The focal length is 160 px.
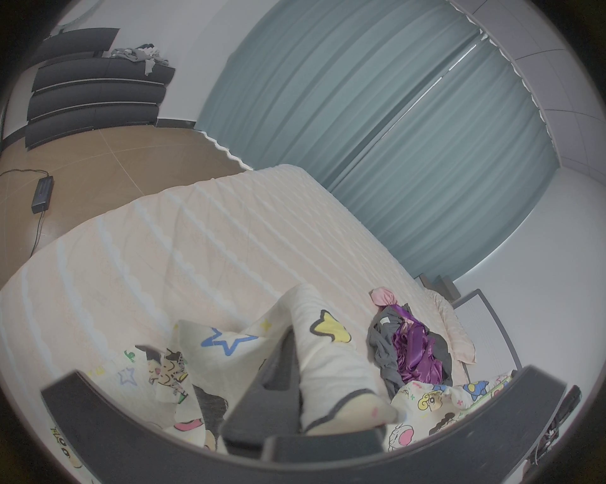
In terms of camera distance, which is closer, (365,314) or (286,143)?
(365,314)

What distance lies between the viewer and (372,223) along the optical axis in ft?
4.635

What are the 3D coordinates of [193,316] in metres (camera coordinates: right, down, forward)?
(-0.137, 0.093, 0.171)

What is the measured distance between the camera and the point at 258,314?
233 mm

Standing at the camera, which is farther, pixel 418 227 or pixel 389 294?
pixel 418 227

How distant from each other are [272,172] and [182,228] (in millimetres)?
538

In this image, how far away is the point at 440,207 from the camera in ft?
3.836

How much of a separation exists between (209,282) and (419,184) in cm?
154.9

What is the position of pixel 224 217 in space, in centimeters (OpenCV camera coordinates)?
(-16.5, -5.2, 32.4)

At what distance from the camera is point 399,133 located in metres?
1.010

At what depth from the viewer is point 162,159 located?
83.1 cm

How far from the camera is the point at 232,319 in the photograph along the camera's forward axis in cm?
20.2

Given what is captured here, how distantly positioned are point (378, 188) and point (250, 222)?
4.068ft

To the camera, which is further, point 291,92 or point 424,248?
point 424,248

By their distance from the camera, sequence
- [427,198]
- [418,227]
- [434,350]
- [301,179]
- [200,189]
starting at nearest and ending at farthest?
[200,189], [434,350], [301,179], [427,198], [418,227]

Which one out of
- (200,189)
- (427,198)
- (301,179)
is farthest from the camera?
(427,198)

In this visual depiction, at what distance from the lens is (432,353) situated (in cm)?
36.1

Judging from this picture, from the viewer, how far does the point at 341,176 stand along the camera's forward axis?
4.222ft

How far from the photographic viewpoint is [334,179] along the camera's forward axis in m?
1.335

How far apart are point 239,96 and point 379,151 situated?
1357 mm

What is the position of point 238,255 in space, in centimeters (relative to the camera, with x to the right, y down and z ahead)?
(-11.7, 2.4, 28.6)

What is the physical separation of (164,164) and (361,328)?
136.7 cm

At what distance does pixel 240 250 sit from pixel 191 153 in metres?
1.348
